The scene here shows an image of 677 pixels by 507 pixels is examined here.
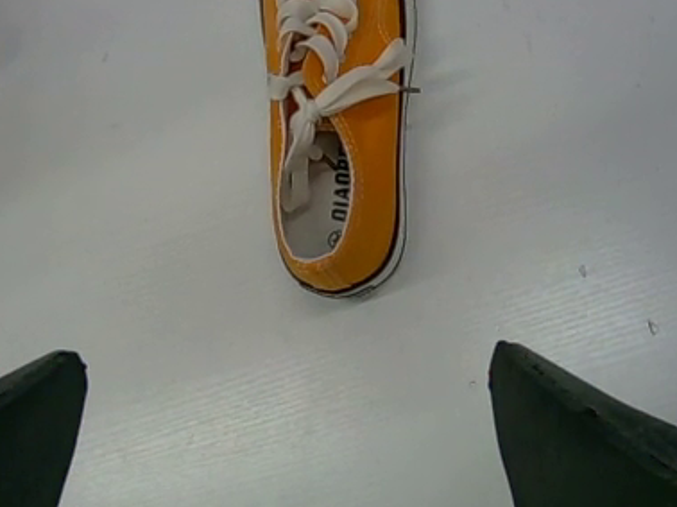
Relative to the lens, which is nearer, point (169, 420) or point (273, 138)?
point (273, 138)

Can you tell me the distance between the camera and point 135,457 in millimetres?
393

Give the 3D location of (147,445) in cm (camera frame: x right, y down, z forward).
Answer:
(-10.8, 10.9, 39.4)

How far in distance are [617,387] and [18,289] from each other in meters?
0.351

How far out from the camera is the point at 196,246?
1.362 feet

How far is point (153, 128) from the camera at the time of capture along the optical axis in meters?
0.440

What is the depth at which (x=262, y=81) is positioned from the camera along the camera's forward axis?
0.430 m

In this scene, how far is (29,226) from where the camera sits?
0.444 metres

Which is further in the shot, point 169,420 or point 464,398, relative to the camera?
point 169,420

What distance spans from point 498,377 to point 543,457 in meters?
0.030

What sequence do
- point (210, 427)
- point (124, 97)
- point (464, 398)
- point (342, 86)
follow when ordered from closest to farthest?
point (342, 86)
point (464, 398)
point (210, 427)
point (124, 97)

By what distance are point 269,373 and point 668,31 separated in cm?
28.1

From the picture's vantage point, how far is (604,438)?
92 millimetres

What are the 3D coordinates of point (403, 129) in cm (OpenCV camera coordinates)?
(3.5, -6.7, 38.7)

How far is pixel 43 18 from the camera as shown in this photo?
48.0 cm

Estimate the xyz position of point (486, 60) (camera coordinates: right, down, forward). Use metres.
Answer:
(0.082, -0.108, 0.401)

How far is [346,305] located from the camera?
0.387 metres

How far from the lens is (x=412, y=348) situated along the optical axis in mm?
374

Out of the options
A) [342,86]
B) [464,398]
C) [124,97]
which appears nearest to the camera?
[342,86]

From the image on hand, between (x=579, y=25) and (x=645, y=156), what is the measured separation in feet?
0.271

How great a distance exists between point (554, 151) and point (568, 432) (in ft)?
0.981

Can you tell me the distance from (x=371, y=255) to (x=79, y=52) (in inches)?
10.22

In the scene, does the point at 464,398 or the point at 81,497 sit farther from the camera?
the point at 81,497
